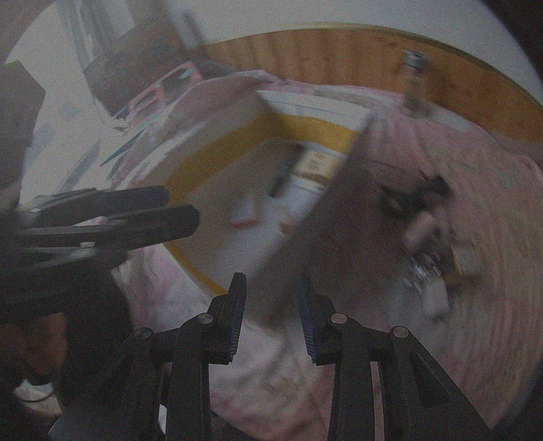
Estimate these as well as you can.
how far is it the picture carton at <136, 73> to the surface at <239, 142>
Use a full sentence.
The distance from the picture carton at <136, 73> to the surface at <239, 142> is 681 millimetres.
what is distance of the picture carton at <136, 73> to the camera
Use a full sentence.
Seen from the camera, the picture carton at <136, 73> lies at a depth of 533 millimetres.
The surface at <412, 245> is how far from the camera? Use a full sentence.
Seen from the camera, the surface at <412, 245> lies at a depth of 212 millimetres.
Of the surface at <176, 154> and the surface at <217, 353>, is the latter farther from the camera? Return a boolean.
false
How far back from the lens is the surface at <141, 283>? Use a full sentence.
The distance between the lens and the surface at <141, 283> is 275 millimetres.
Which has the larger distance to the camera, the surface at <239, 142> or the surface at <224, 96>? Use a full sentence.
Between the surface at <239, 142> and the surface at <224, 96>, the greater distance from the camera belongs to the surface at <224, 96>.
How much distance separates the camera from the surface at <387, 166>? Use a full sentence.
From where the picture was taken, the surface at <387, 166> is about 311 millimetres away.
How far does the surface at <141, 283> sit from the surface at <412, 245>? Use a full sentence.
The estimated distance from the surface at <141, 283> to the surface at <412, 245> is 388 millimetres.
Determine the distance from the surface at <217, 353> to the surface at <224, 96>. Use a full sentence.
A string stretched from the surface at <217, 353> to the surface at <224, 96> would measure 686 millimetres.
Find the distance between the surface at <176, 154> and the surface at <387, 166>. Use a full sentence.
The distance separating the surface at <176, 154> and the surface at <387, 166> is roughly 339 millimetres.
